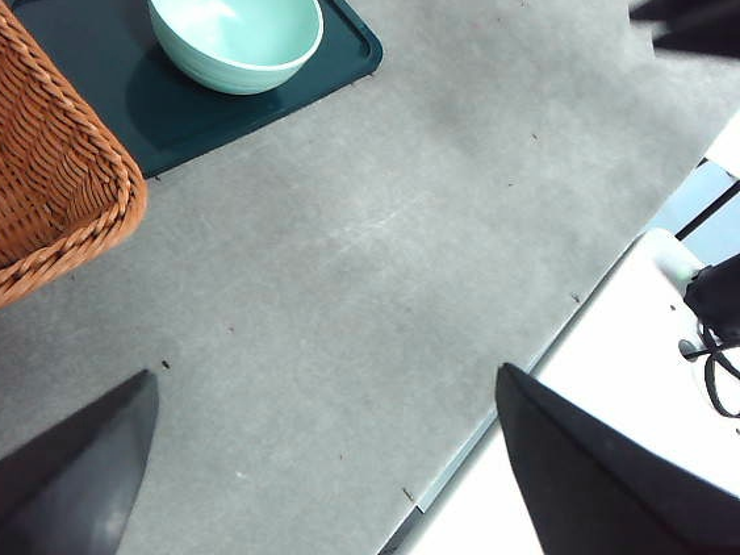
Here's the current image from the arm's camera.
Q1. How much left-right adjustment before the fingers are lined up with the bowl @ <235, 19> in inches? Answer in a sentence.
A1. With respect to the gripper tips, the lateral displacement of the bowl @ <235, 19> is 2.9 inches left.

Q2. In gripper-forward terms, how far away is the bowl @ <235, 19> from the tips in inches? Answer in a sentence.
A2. In the pointing direction, the distance still to close between the jaws and the bowl @ <235, 19> is 15.2 inches.

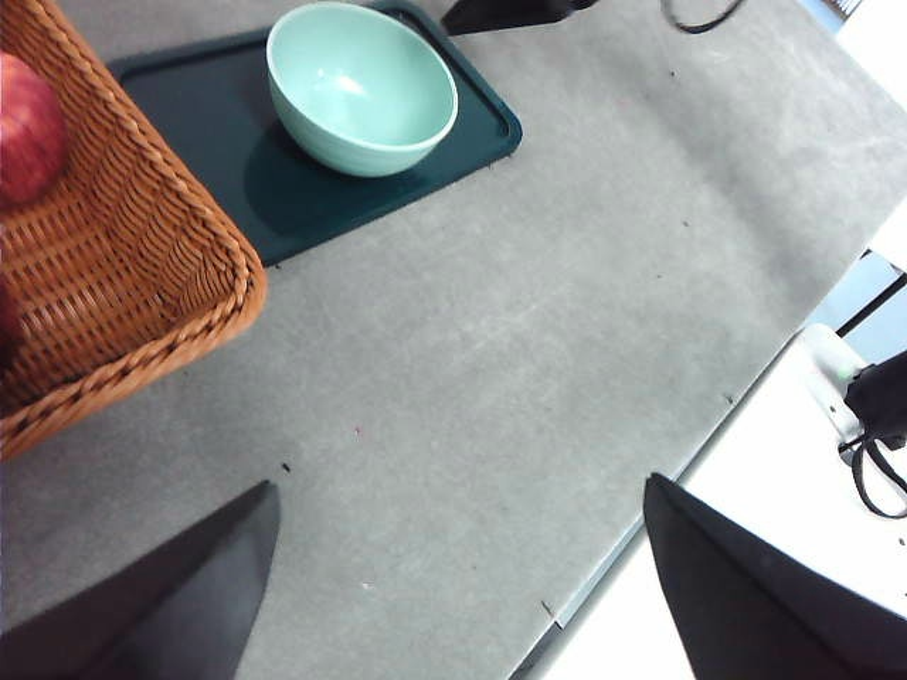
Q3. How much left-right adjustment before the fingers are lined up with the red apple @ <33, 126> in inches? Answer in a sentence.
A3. With respect to the gripper tips, the lateral displacement of the red apple @ <33, 126> is 7.7 inches left.

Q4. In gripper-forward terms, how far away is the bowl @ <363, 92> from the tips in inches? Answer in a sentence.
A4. In the pointing direction, the distance still to close between the jaws and the bowl @ <363, 92> is 15.2 inches.

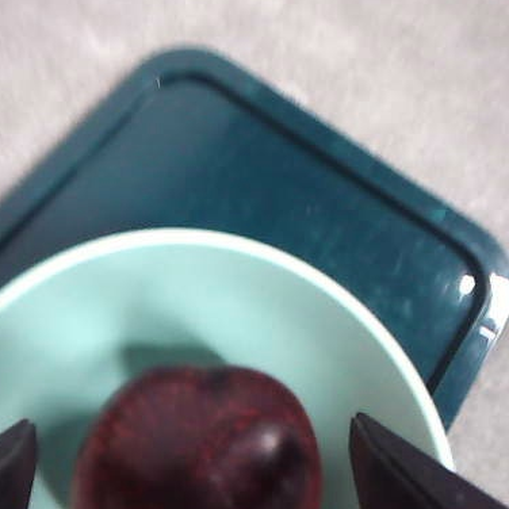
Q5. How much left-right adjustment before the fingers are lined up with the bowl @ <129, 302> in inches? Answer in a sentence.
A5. With respect to the gripper tips, the lateral displacement of the bowl @ <129, 302> is 0.8 inches left.

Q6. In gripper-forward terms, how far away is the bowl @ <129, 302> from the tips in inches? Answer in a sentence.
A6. In the pointing direction, the distance still to close between the jaws and the bowl @ <129, 302> is 2.0 inches.

